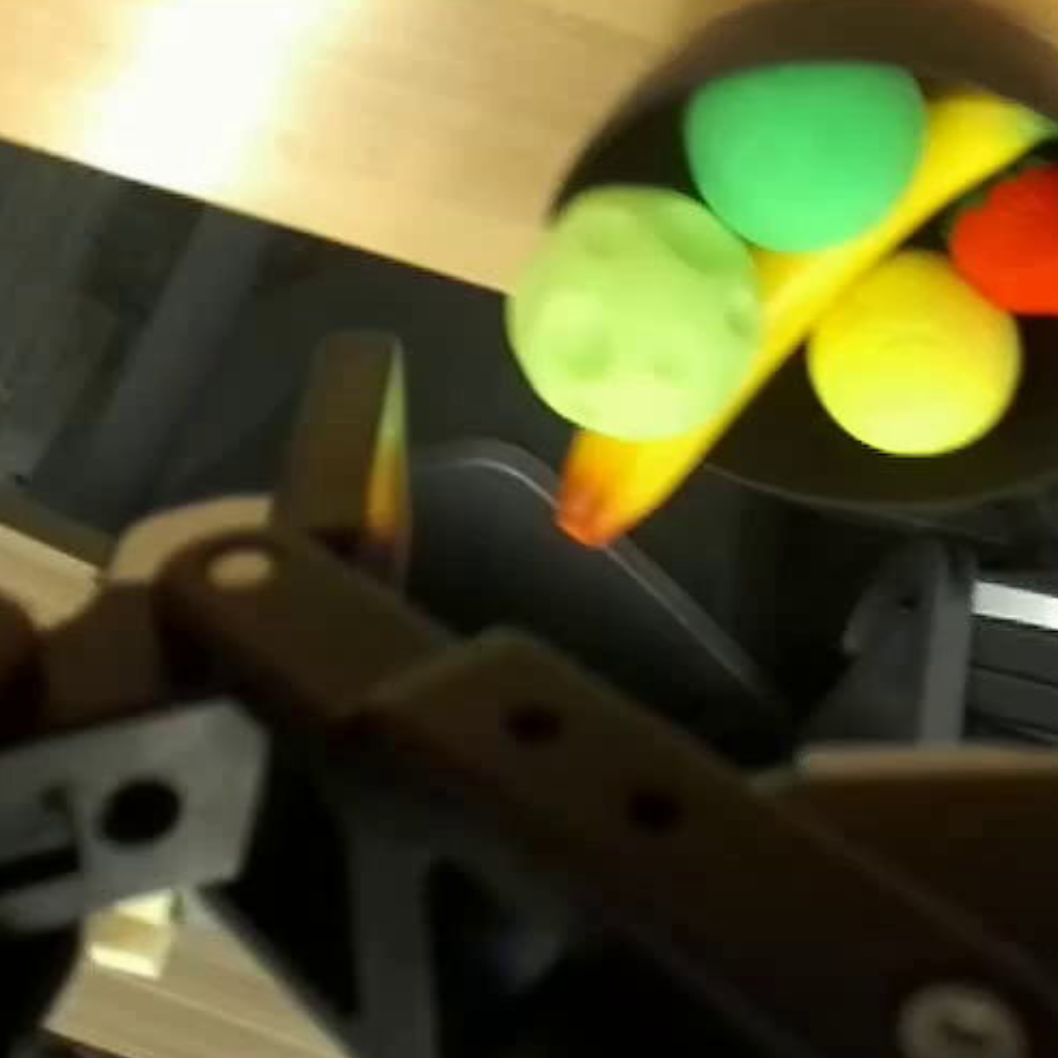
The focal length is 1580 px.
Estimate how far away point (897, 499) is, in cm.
47.1
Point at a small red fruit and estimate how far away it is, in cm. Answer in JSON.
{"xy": [1039, 242], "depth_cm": 42.8}
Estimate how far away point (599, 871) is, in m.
0.078
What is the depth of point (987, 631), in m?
1.135
